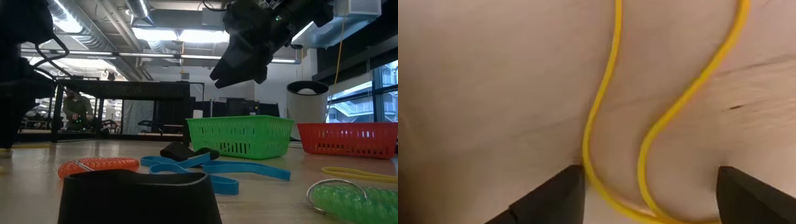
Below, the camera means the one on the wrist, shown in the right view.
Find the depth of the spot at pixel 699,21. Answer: Seen from the camera, the spot at pixel 699,21 lies at a depth of 4 inches.
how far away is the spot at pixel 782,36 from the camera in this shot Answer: Measured from the camera, the spot at pixel 782,36 is 4 inches away.
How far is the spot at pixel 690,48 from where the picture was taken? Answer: The spot at pixel 690,48 has a depth from the camera of 4 inches.
